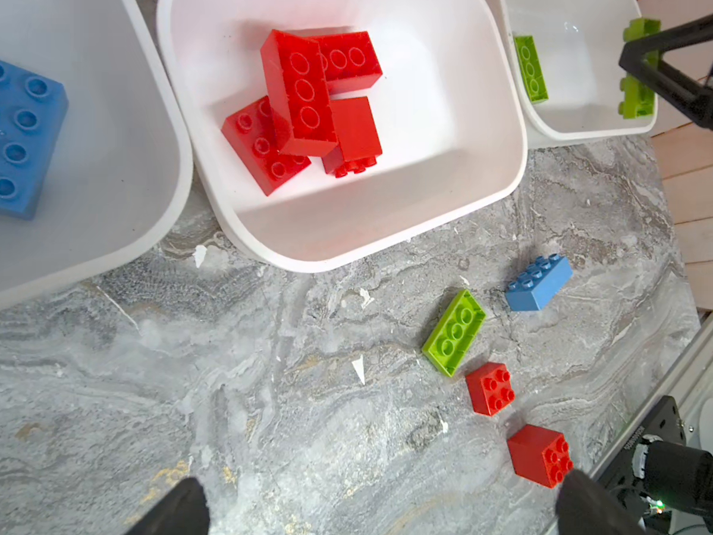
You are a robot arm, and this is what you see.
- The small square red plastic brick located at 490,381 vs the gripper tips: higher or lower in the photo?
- In the photo, the small square red plastic brick located at 490,381 appears higher than the gripper tips.
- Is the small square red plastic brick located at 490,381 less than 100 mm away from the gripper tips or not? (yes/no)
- No.
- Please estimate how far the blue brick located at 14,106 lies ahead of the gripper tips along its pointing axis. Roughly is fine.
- In the gripper's forward direction, the gap from the tips to the blue brick located at 14,106 measures 135 mm.
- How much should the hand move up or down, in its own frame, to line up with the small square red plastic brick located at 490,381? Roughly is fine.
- In the gripper's frame, the vertical correction needed to align with the small square red plastic brick located at 490,381 is 139 mm down.
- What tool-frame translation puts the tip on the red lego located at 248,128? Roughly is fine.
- Relative to the jaws and in their own frame, the red lego located at 248,128 is 80 mm to the left, 48 mm up and 185 mm forward.
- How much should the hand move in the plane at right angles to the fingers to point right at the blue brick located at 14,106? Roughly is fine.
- The end effector points straight at the blue brick located at 14,106 after shifting 171 mm to the left and 66 mm up.
